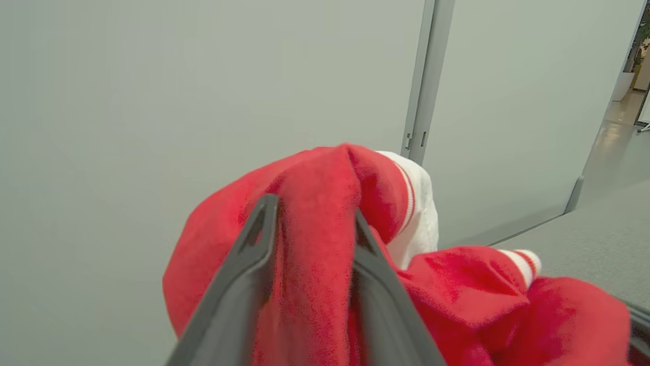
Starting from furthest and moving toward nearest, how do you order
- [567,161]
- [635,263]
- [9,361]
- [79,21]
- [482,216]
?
[567,161] > [482,216] > [635,263] > [9,361] > [79,21]

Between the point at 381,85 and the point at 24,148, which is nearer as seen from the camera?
the point at 24,148

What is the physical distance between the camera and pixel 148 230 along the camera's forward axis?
0.496 metres

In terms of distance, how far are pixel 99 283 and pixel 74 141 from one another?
22.7 centimetres

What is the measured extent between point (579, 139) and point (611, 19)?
1.262ft

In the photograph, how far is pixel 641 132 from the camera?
3.284 meters

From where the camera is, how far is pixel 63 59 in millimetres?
359

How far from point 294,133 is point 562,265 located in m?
0.498

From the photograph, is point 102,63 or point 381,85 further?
point 381,85

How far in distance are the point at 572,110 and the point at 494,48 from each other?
514mm

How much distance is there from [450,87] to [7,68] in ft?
2.529

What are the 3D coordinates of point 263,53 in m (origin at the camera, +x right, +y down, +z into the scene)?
(-0.091, -0.195, 0.500)

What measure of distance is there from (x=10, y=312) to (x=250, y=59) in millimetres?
503

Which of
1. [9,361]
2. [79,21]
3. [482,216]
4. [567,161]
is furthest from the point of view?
[567,161]

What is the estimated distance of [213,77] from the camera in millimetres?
469

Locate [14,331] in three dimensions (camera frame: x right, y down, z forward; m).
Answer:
(-0.451, 0.217, 0.433)

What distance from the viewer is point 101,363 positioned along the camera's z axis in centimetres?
53.1

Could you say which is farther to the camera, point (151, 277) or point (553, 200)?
point (553, 200)

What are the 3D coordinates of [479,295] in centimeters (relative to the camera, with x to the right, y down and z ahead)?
(5.2, 3.8, 11.7)

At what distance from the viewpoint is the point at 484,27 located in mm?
748

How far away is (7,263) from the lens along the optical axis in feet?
1.310

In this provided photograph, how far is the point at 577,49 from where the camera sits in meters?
0.985

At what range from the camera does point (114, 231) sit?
18.40 inches
